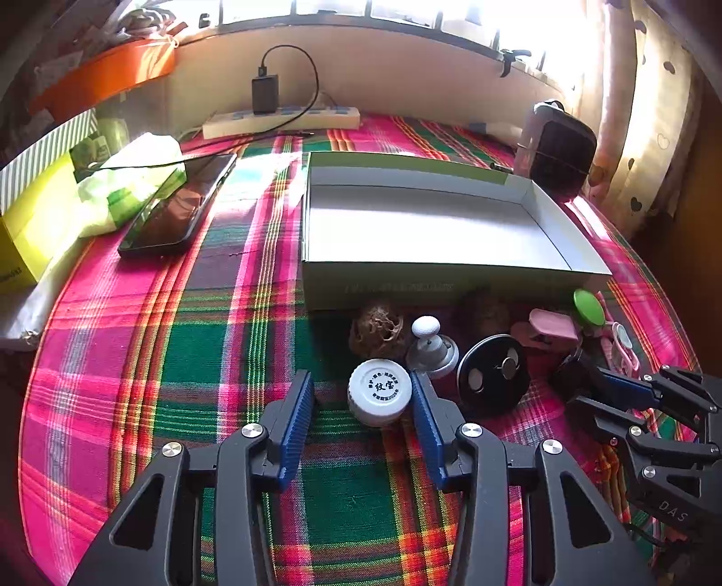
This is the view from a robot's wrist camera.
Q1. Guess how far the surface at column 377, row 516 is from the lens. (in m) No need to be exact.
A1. I'd say 0.09m.

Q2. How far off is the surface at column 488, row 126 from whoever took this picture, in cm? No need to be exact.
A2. Approximately 44cm.

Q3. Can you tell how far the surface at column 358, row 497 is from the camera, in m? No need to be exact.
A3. Approximately 0.10m.

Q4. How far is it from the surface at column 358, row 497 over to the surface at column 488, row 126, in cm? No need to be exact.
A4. ~63cm

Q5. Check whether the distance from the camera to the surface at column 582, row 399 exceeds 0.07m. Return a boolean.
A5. true

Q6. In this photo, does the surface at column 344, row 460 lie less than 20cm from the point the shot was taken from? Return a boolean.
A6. true

